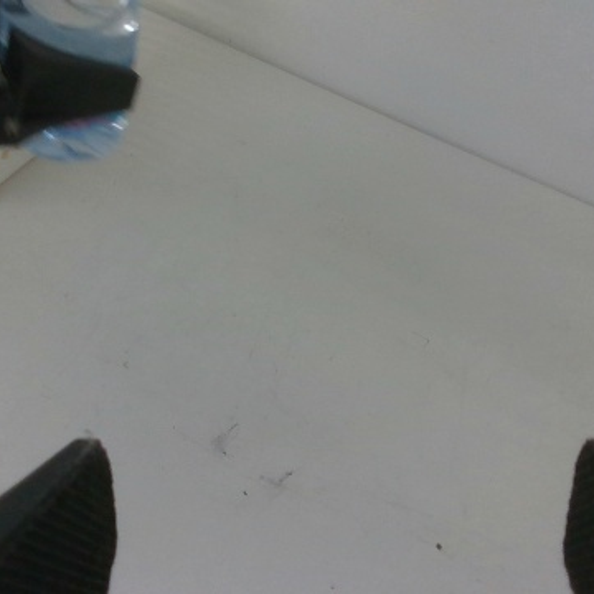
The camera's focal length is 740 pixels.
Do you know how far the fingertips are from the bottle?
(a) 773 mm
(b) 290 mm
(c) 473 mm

(b) 290 mm

